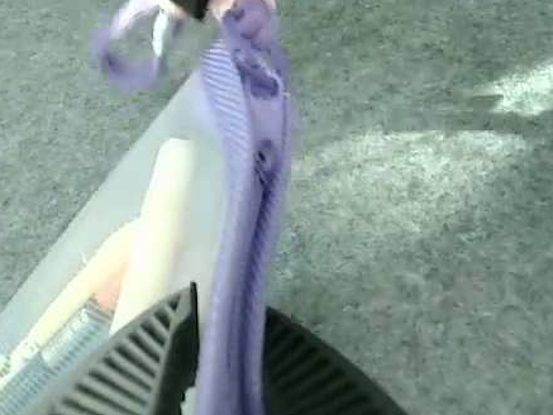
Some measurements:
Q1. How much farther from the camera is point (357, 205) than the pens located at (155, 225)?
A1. I'd say 136 millimetres.

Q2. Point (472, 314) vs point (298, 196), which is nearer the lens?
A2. point (472, 314)

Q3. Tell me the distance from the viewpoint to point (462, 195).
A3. It's 283 millimetres away.

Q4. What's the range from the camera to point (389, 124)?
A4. Around 312 millimetres.

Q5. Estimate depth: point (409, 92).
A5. I'd estimate 322 millimetres.

